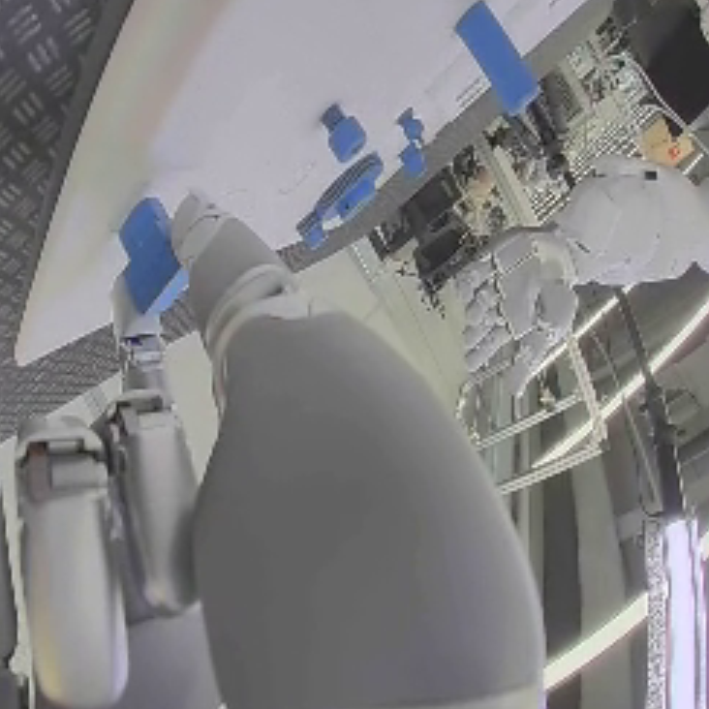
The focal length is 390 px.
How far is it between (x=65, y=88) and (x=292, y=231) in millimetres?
258

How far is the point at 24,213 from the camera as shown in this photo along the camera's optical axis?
0.082 m

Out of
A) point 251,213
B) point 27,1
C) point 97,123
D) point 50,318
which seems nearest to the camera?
point 27,1

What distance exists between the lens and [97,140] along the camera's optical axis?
0.253 feet

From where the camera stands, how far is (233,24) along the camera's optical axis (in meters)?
0.070

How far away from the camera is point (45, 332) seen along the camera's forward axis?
0.134m

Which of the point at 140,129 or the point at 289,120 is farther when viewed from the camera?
the point at 289,120

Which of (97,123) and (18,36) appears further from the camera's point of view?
(97,123)

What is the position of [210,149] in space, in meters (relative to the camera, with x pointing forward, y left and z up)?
(0.113, 0.043, 0.053)

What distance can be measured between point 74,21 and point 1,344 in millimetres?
126

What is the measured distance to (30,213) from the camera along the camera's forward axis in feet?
0.277

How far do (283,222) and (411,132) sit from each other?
0.105 m

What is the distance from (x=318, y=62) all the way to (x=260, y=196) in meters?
0.095

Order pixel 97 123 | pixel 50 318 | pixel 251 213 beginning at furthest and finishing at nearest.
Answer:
pixel 251 213, pixel 50 318, pixel 97 123

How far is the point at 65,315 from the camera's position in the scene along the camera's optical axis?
0.452 ft

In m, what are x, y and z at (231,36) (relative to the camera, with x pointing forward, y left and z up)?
(0.073, 0.023, 0.056)

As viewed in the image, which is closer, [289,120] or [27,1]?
[27,1]

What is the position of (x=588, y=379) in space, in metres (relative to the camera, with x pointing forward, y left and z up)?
(1.436, -0.912, -0.065)

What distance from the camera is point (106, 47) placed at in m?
0.067

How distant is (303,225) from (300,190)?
0.213 feet

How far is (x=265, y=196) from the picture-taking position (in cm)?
20.2

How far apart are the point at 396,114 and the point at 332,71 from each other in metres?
0.150

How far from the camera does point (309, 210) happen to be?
0.300m
